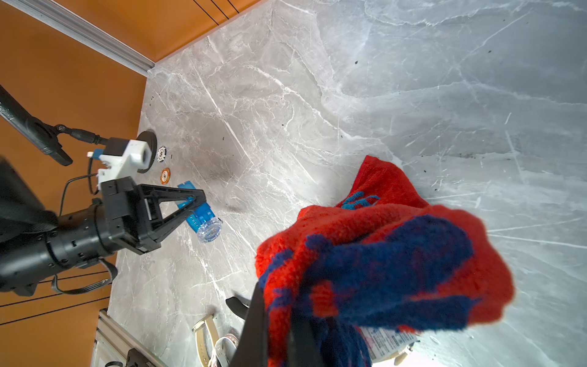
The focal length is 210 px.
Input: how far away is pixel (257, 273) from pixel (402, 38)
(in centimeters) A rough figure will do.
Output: 33 cm.
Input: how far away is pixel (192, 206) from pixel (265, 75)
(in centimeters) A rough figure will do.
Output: 26 cm.
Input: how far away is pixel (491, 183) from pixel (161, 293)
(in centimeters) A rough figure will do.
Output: 60 cm.
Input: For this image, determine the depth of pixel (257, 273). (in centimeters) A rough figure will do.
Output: 8 cm.
